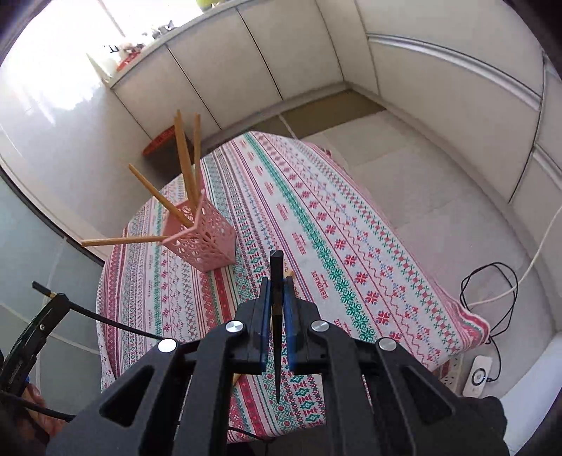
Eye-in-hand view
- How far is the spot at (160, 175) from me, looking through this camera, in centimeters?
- 107.8 centimeters.
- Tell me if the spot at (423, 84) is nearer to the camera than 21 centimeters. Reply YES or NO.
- NO.
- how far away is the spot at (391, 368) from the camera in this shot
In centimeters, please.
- 5.2 centimeters.
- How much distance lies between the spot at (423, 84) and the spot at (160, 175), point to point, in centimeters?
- 131.2 centimeters.
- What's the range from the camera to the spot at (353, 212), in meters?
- 0.301 meters.
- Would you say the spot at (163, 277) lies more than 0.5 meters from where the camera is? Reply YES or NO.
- NO.
